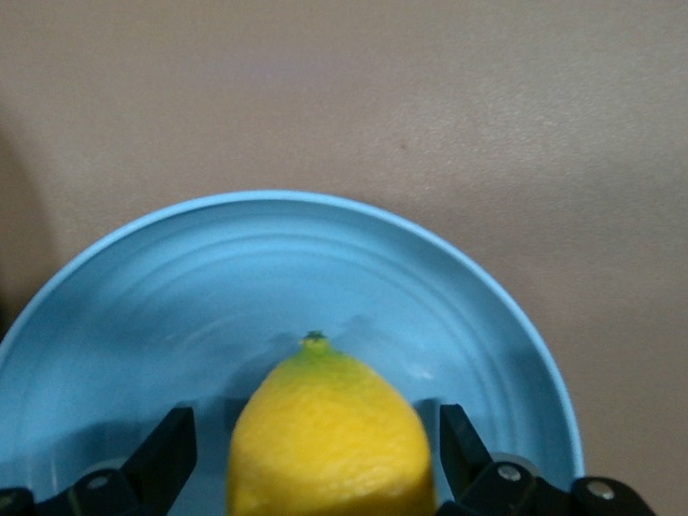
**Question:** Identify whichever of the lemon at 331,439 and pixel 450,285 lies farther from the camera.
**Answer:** Pixel 450,285.

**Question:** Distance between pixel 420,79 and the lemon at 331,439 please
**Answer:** 12.2 centimetres.

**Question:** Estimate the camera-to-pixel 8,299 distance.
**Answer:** 15.5 centimetres.

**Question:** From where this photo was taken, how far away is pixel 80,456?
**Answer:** 14.5 centimetres.

